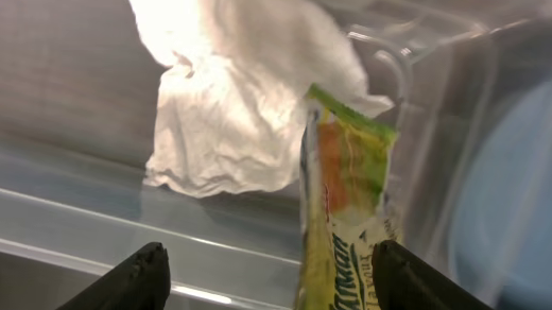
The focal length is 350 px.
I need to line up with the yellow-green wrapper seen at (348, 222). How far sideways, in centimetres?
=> 3.3 centimetres to the right.
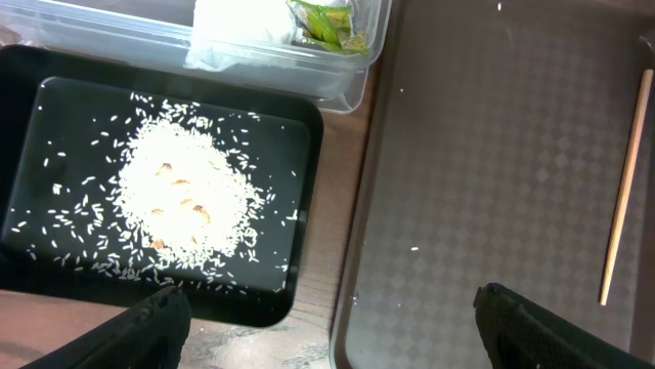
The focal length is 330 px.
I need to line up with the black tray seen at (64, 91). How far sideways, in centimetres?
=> 24.2 centimetres to the left.
